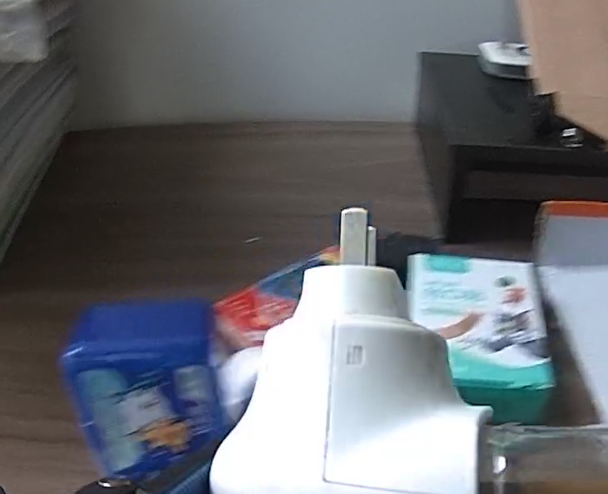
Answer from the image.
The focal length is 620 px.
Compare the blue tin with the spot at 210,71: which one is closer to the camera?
the blue tin
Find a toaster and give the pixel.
not in the image
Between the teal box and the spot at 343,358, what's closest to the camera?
the spot at 343,358
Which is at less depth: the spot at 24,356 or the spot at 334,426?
the spot at 334,426
